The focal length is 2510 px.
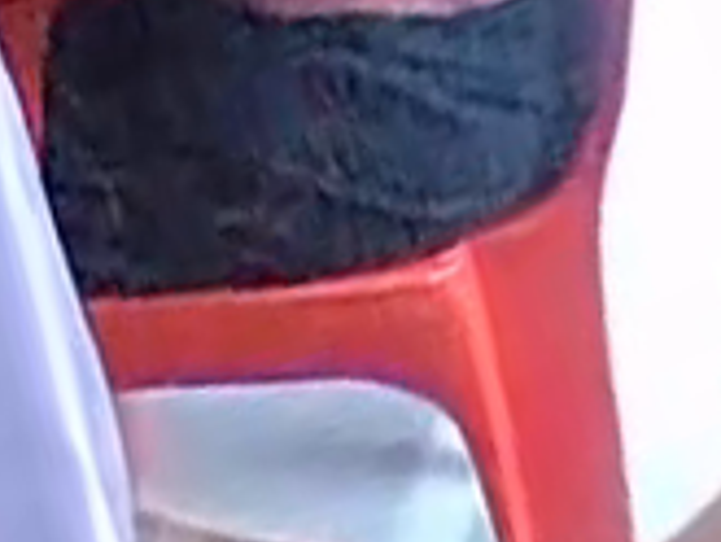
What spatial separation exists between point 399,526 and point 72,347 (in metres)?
0.810

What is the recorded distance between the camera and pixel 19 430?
642 millimetres

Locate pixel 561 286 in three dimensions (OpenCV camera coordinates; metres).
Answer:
(0.084, 0.007, 1.081)

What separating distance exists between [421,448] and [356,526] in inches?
2.43

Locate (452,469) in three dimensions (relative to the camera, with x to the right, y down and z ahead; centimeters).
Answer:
(5.1, 11.2, 142.9)

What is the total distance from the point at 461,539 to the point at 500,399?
364mm

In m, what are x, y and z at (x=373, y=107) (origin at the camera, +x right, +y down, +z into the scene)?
(0.005, -0.063, 0.985)

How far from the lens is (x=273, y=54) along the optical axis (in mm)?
941

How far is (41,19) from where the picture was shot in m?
0.877

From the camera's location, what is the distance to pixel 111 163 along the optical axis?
37.37 inches

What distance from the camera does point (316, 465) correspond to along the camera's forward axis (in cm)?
143.1

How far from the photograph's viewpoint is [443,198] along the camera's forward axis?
3.396 ft

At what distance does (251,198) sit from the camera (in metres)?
0.996

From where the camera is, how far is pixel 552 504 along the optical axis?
3.824 feet

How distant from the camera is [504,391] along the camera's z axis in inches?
43.57
